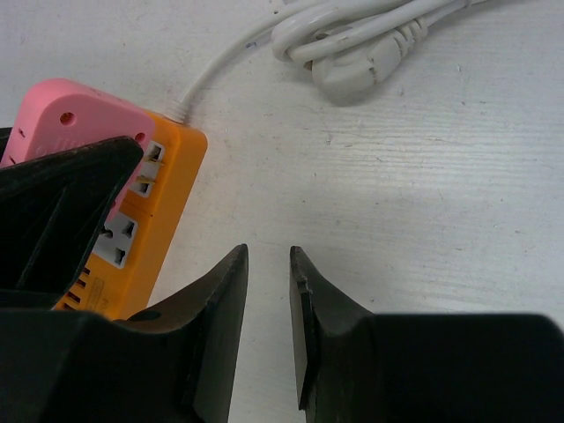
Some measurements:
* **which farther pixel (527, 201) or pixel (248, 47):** pixel (248, 47)
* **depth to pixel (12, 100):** 277 mm
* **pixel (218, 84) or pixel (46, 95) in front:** pixel (46, 95)
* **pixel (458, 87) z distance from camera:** 181 mm
